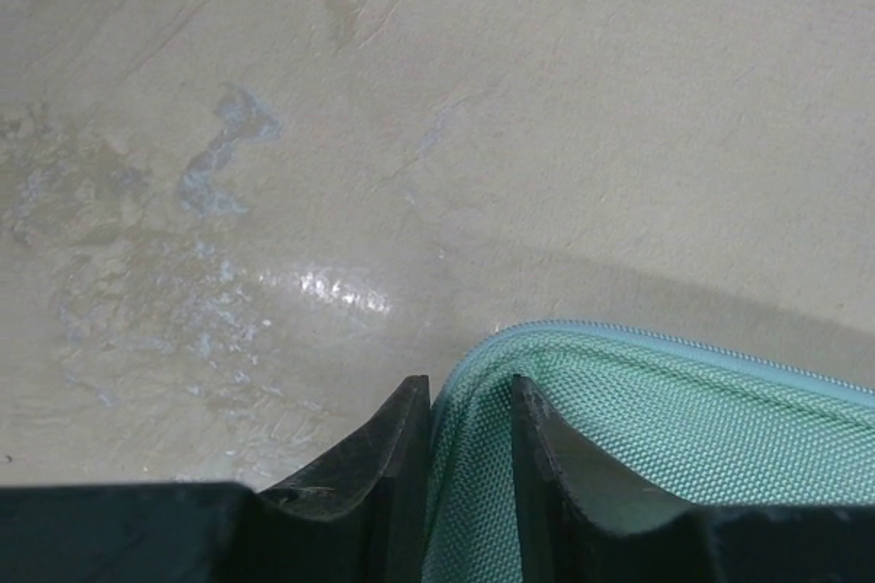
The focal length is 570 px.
1. does the gripper need to shift right to line up with the mint-green woven-fabric zip case at (x=724, y=428)
(yes/no)
yes
